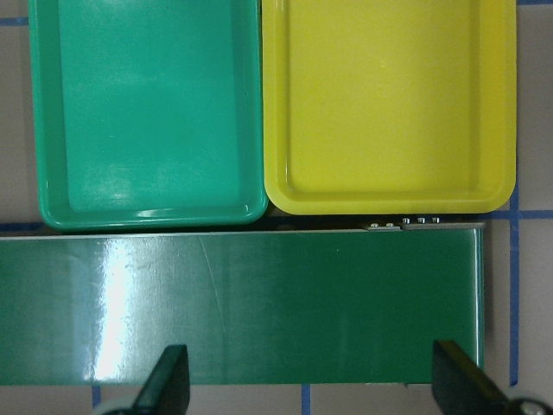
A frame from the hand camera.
Q: Tell me the distance from the camera to the point at (286, 205).
(A) 42.8 centimetres
(B) 85.1 centimetres
A: (A)
Q: If I'm looking through this camera, how far away is the point at (118, 43)?
(A) 93.5 centimetres
(B) 45.6 centimetres
A: (B)
Q: Given the point at (29, 68) and the point at (426, 367), return the one closer to the camera.
(A) the point at (29, 68)
(B) the point at (426, 367)
A: (B)
Q: Determine whether the point at (201, 264) or the point at (103, 164) is closer to the camera.
(A) the point at (201, 264)
(B) the point at (103, 164)
A: (A)
Q: In three-dimensional space, how far apart are the point at (426, 367) and the point at (201, 264)?
(A) 74.3 centimetres
(B) 24.0 centimetres
(C) 13.7 centimetres
(D) 42.3 centimetres
A: (B)
